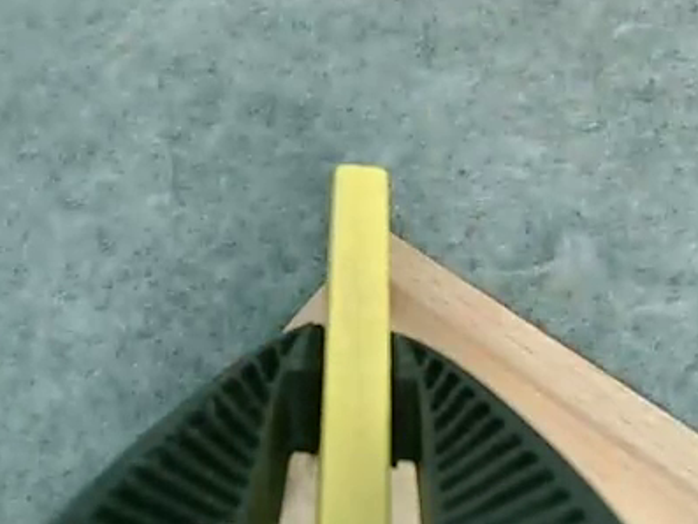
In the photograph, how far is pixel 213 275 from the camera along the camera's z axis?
20.2cm

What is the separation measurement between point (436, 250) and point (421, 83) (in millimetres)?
51

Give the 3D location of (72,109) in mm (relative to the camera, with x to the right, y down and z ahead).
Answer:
(-80, -44, 234)

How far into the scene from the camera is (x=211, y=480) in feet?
0.310

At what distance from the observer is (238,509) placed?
0.092 m

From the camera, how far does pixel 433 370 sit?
4.72 inches

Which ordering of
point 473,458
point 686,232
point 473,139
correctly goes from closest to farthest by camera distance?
point 473,458 < point 686,232 < point 473,139

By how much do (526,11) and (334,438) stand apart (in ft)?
0.484

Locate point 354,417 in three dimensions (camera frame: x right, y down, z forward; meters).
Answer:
(0.001, 0.022, 0.115)

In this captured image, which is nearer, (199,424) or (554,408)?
(199,424)

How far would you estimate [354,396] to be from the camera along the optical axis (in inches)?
4.57

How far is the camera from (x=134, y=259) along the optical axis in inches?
8.20

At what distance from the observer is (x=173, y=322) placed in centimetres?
19.9

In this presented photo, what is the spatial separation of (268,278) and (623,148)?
3.68 inches

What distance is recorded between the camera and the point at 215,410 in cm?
10.7

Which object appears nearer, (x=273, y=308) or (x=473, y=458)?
(x=473, y=458)

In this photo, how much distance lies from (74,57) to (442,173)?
0.122 metres
